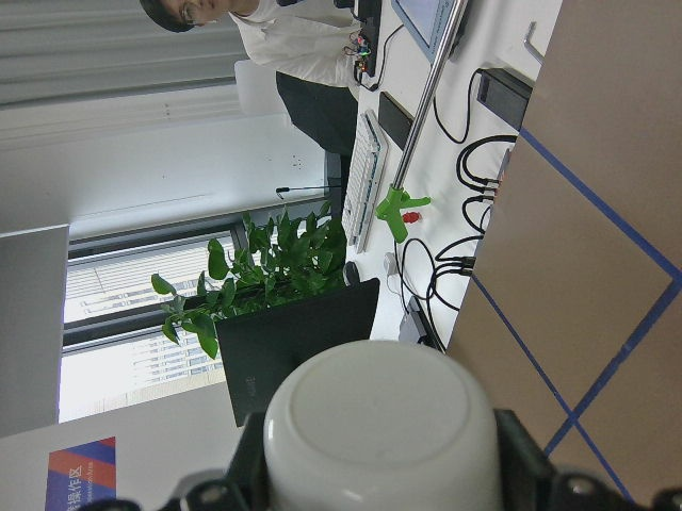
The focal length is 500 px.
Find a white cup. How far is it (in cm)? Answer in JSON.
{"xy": [379, 425], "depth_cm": 11.4}
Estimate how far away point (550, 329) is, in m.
0.582
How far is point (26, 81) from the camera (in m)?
3.064
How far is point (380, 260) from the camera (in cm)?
133.3
